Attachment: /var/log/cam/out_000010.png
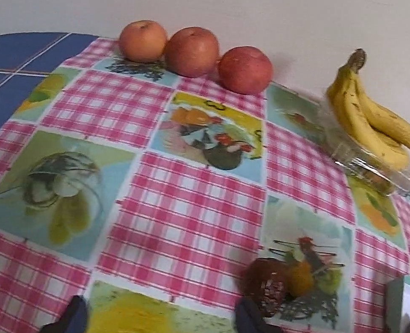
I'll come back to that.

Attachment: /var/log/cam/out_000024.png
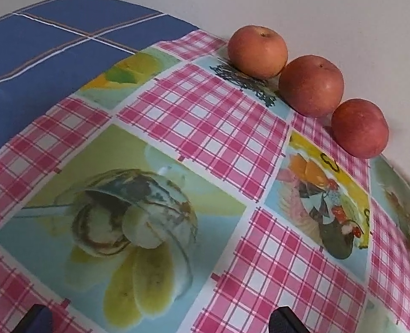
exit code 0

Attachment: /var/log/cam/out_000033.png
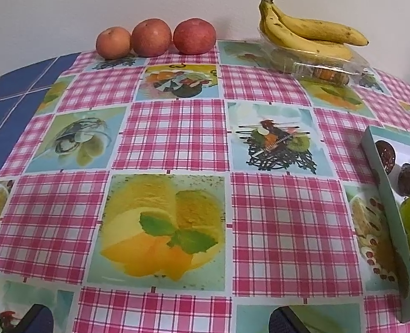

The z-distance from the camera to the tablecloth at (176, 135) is 290 millimetres.
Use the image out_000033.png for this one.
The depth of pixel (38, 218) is 214 millimetres.
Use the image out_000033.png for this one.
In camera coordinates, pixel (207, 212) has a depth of 222 millimetres.
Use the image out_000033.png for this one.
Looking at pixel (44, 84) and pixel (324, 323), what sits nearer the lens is pixel (324, 323).
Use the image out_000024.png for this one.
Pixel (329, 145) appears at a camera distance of 268 millimetres.
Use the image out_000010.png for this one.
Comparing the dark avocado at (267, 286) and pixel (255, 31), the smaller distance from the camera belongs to the dark avocado at (267, 286).
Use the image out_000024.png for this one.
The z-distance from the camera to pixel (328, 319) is 141 millimetres.
